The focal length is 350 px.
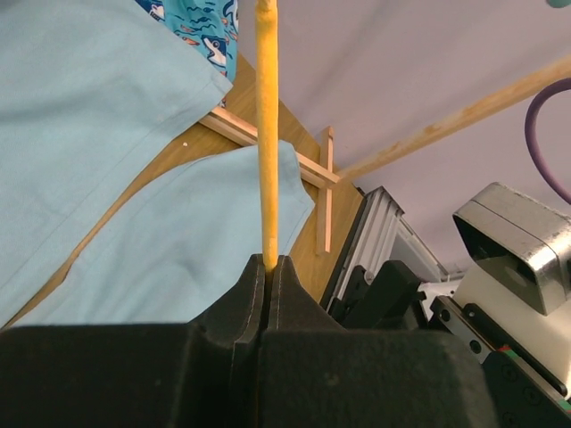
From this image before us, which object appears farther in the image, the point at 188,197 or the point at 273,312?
the point at 188,197

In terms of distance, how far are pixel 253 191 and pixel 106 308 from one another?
0.260m

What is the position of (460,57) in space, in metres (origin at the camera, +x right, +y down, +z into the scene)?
(0.281, -0.261, 0.562)

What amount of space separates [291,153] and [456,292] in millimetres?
386

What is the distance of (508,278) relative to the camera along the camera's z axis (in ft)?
0.501

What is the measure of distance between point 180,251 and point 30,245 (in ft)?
0.504

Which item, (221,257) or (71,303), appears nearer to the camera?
(71,303)

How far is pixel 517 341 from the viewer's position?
0.498 ft

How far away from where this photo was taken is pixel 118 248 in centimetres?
39.0

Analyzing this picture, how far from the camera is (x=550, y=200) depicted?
0.683 metres

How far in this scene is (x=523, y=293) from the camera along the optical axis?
0.486 ft

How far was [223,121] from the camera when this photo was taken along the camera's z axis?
50.7 centimetres

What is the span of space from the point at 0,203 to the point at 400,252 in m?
0.693

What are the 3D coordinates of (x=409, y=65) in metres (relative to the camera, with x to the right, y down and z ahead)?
(0.209, -0.261, 0.593)

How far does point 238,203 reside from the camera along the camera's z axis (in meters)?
0.517

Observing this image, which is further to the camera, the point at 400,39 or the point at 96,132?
the point at 400,39

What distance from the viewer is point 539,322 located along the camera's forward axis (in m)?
0.146
